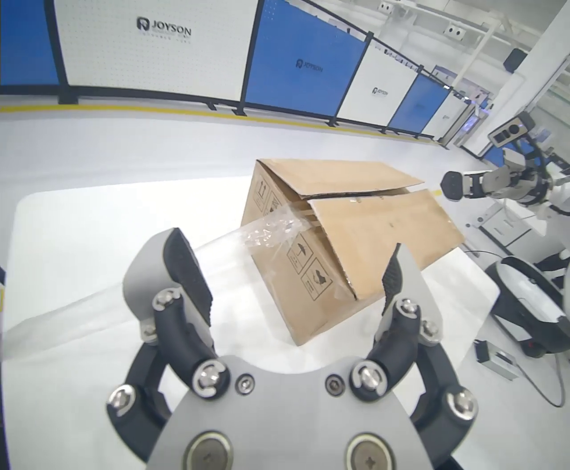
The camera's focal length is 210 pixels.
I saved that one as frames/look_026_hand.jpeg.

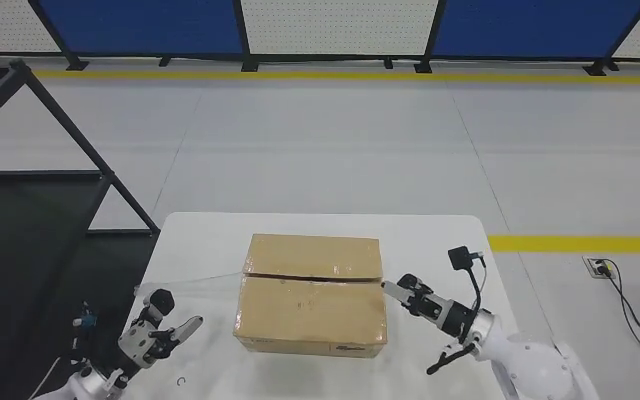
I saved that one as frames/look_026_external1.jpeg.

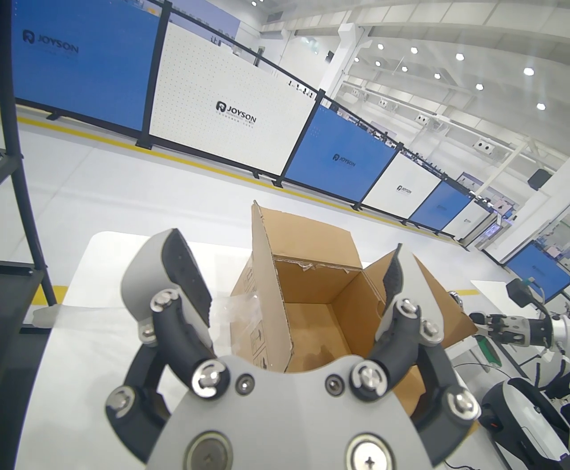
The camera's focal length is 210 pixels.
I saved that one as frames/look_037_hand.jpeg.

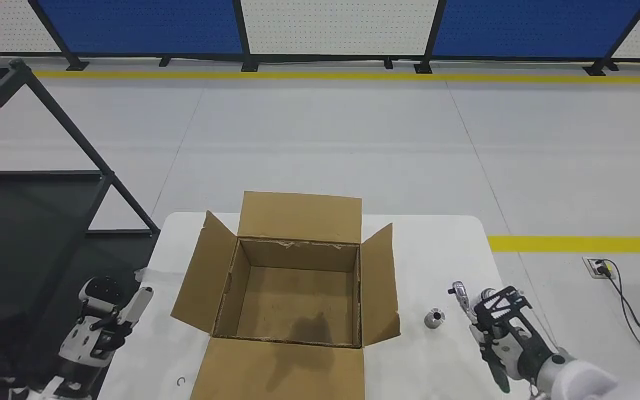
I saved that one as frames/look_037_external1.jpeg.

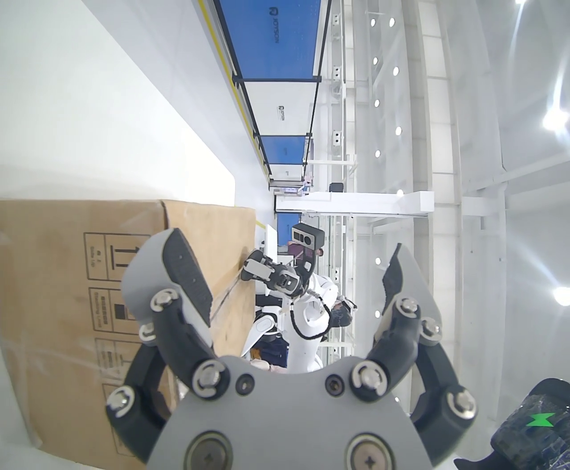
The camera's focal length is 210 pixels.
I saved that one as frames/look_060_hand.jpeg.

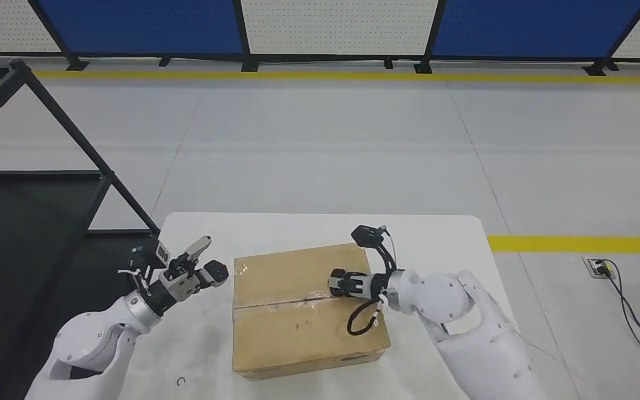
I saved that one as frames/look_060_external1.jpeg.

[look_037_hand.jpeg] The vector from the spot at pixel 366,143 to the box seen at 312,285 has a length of 275.3 cm.
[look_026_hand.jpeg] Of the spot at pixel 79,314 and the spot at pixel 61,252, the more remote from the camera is the spot at pixel 61,252.
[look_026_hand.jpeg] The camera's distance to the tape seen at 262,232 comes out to 25.2 cm.
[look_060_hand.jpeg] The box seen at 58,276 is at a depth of 13.0 cm.
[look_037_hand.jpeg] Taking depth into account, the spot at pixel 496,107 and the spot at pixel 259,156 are 682.8 cm apart.
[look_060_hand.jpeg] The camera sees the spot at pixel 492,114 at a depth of 377.6 cm.
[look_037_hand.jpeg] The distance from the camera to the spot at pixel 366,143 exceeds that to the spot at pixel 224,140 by 52.9 cm.
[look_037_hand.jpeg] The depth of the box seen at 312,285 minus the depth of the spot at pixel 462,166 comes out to -502.1 cm.
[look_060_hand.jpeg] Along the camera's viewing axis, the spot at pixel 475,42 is 371.0 cm out.
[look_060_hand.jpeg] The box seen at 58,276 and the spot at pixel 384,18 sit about 789.3 cm from each other.
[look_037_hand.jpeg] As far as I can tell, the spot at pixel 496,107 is 510.9 cm from the camera.
